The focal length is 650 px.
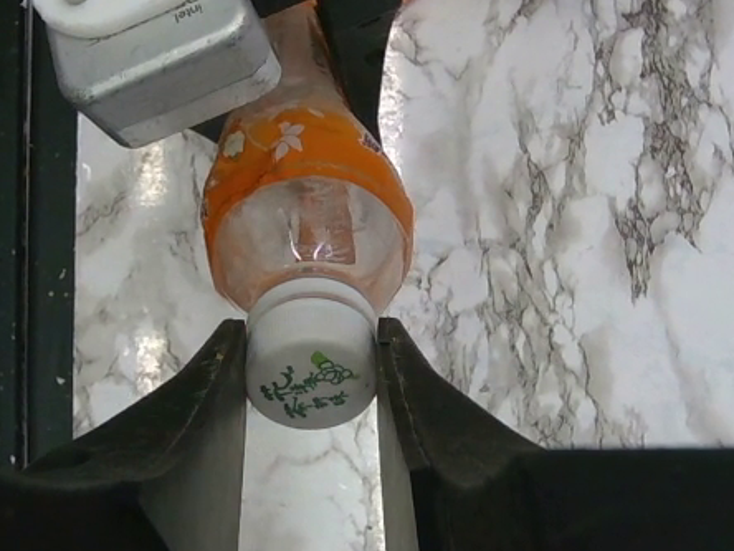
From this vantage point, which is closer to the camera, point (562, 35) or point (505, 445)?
point (505, 445)

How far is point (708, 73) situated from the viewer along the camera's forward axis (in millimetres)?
446

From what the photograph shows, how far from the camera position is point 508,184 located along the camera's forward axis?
43.9cm

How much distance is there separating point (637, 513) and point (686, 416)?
482 mm

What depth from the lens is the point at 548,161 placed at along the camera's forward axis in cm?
44.0

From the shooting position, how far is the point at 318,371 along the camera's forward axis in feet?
0.442

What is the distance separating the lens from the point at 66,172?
41.9cm

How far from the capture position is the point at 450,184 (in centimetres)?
43.6

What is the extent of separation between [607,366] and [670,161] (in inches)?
5.78

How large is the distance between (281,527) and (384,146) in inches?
10.41

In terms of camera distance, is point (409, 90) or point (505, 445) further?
point (409, 90)

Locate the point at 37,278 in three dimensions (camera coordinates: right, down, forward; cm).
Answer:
(-22.1, 0.2, 42.6)

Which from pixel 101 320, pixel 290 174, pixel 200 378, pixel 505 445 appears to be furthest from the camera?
pixel 101 320

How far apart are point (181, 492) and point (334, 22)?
14.4cm

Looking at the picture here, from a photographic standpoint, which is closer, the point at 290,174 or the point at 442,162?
the point at 290,174

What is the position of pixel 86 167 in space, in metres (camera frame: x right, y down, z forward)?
(-0.185, -0.071, 0.417)

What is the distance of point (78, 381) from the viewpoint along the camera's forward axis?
16.70 inches

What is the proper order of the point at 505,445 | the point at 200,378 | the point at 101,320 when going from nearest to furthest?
the point at 505,445
the point at 200,378
the point at 101,320

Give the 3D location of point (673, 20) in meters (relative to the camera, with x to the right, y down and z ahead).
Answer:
(0.209, -0.174, 0.441)

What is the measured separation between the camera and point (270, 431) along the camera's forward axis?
0.437m

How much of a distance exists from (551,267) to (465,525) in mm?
416

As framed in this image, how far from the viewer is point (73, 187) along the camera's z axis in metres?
0.420

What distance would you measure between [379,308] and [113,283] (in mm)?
308
